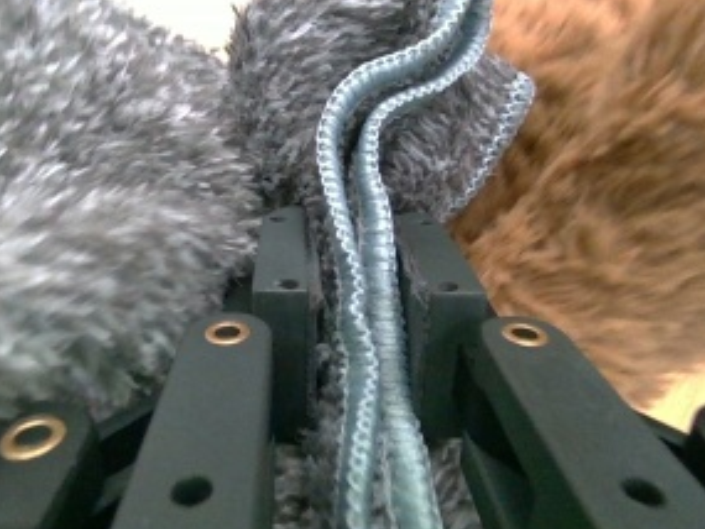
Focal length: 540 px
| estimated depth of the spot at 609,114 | 14.6 cm |
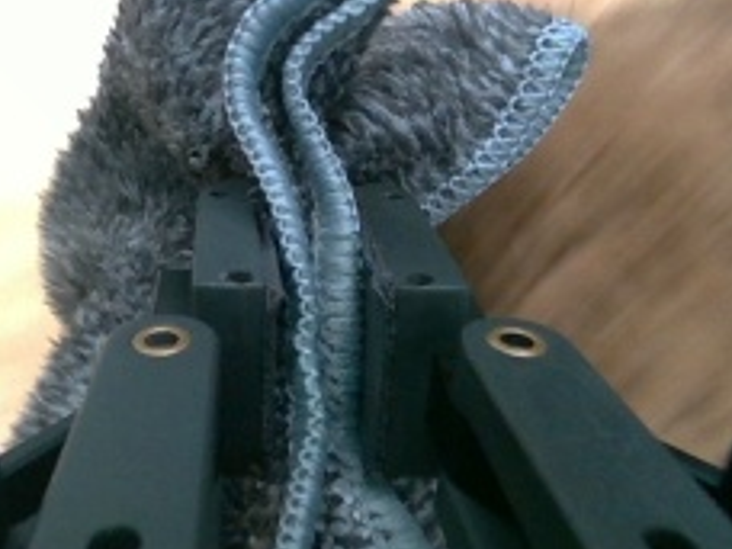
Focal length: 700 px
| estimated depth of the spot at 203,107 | 10.7 cm |
